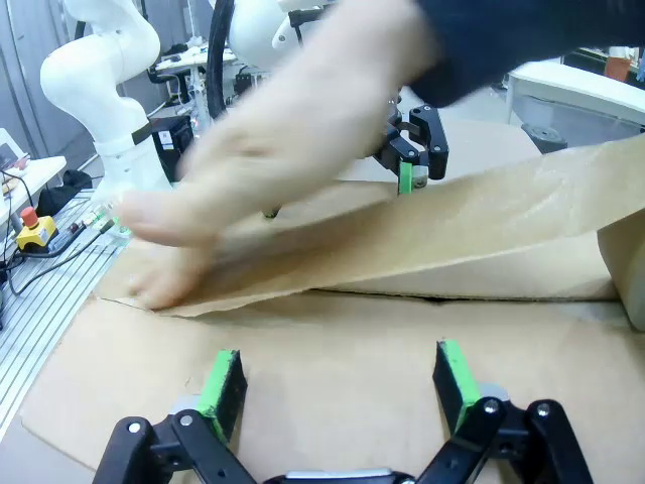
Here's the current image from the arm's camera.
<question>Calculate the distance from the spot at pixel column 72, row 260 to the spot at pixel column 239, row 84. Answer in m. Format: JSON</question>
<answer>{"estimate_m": 1.534}</answer>
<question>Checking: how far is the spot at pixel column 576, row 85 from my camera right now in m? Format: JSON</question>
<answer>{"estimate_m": 1.089}</answer>
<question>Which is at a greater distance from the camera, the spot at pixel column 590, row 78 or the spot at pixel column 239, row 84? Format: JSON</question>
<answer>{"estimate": "spot at pixel column 239, row 84"}</answer>
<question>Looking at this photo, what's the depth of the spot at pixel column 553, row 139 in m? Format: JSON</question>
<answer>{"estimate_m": 1.803}</answer>
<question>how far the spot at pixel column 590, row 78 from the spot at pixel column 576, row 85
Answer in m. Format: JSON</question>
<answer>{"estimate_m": 0.391}</answer>
